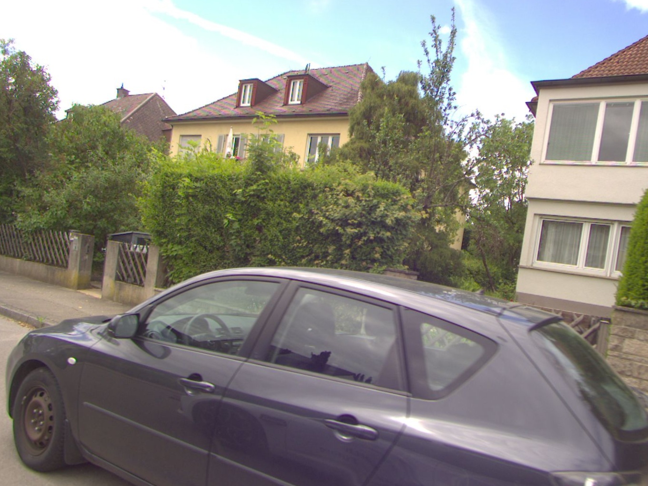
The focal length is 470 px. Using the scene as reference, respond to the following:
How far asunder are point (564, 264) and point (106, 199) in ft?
40.1

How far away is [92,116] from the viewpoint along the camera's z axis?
13.5 meters

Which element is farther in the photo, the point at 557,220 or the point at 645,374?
the point at 557,220

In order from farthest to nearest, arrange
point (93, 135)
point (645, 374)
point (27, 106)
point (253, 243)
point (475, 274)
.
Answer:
1. point (475, 274)
2. point (27, 106)
3. point (93, 135)
4. point (253, 243)
5. point (645, 374)

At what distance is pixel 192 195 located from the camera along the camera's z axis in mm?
8420

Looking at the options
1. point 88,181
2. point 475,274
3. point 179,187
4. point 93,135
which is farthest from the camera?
point 475,274

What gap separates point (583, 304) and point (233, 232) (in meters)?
9.28

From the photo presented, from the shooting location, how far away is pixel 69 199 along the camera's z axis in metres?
11.9

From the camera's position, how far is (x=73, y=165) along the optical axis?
1328 cm

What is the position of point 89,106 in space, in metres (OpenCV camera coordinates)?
(-6.39, -3.58, 13.93)

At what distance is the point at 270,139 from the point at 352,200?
103 inches

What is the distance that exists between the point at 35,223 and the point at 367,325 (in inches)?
451

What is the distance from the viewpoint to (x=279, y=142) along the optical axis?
26.4 feet

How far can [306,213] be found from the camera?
6871 mm

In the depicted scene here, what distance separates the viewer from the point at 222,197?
7.96 meters

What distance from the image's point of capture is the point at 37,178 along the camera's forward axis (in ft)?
43.8

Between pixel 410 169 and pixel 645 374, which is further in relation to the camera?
pixel 410 169

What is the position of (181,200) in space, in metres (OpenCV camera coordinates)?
(-2.45, -0.70, 8.56)

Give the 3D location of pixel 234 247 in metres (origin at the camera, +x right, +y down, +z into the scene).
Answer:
(-1.43, 0.09, 7.84)

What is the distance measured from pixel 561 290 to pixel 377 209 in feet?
26.8

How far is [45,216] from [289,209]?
25.5 ft

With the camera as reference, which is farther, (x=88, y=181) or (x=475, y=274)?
(x=475, y=274)

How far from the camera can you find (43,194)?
13.0 meters
